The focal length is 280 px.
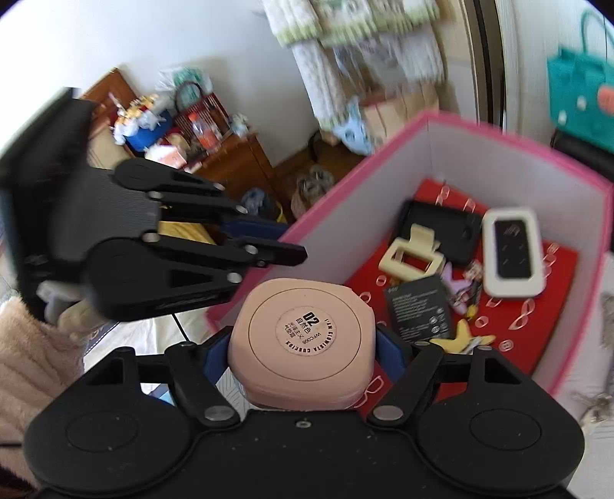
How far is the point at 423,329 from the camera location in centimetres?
21.2

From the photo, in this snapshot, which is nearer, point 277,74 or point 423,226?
point 423,226

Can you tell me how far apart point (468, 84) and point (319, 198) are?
0.88 m

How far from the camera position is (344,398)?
4.19 inches

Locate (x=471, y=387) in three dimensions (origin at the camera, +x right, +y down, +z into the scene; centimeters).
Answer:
(4.4, 3.1, 6.0)

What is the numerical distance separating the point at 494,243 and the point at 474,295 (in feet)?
0.19

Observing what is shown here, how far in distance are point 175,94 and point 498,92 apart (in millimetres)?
1357

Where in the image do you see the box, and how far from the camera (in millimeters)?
(499,134), 196 millimeters

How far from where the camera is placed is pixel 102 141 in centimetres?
91.6

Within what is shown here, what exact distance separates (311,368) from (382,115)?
1.03 metres

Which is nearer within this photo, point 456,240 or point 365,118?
point 456,240

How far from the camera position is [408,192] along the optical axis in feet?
0.95

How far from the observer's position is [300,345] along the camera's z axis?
120 mm

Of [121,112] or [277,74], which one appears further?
[277,74]

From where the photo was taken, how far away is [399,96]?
85.5 centimetres

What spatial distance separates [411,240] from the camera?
0.838 ft

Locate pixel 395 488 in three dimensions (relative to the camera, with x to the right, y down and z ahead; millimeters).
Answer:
(16, 38, 37)

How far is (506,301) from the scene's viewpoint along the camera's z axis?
20.2 centimetres

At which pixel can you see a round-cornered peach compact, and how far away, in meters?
(303, 338), 0.123 meters
